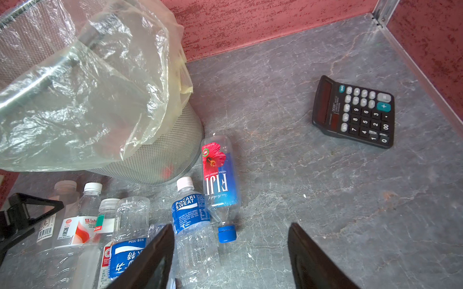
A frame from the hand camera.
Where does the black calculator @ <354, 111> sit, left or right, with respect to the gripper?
right

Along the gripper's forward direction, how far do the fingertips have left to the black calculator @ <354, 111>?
around 250 mm

